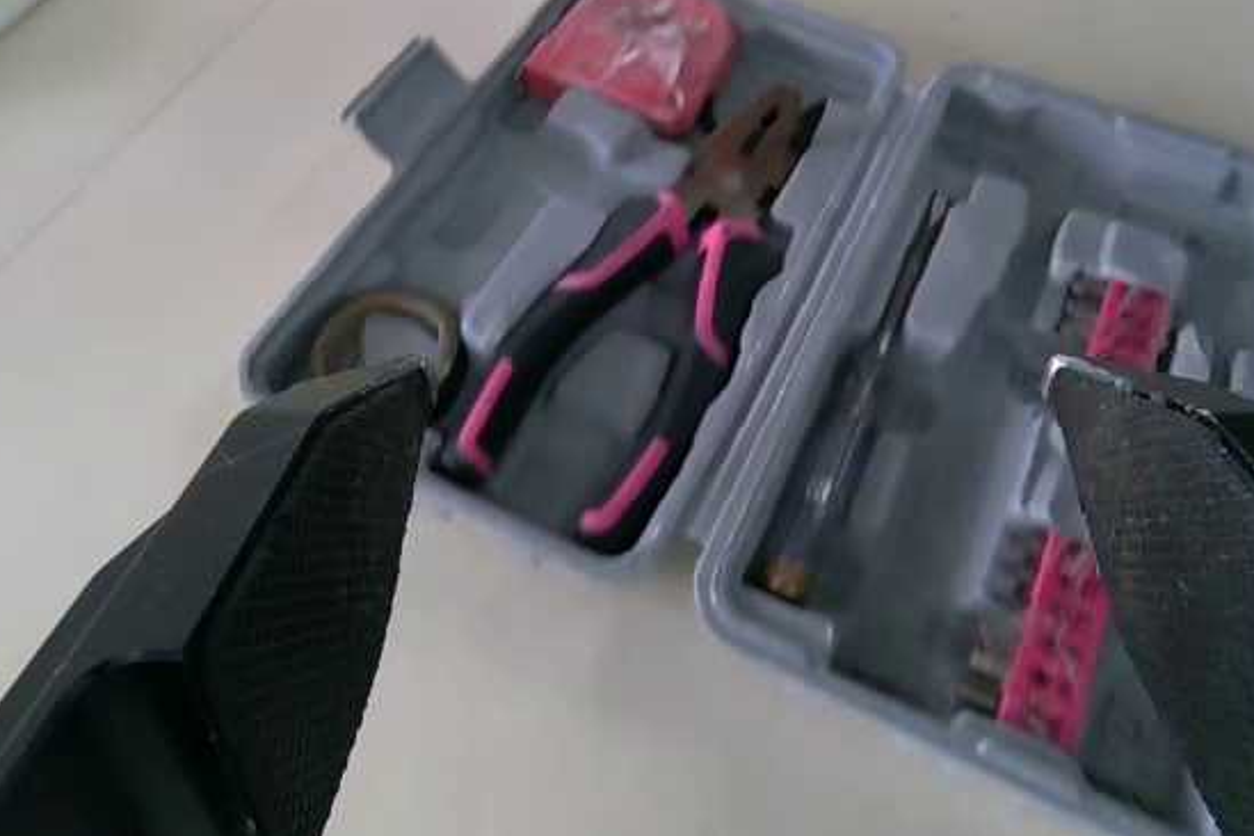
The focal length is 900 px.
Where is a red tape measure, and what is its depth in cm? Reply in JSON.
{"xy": [631, 42], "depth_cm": 29.1}
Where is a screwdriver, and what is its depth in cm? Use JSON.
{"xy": [875, 373], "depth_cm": 23.8}
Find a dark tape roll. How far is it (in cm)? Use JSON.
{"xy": [387, 334], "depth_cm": 24.6}
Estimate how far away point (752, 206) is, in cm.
26.1
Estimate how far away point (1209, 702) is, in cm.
7.4
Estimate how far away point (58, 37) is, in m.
0.32
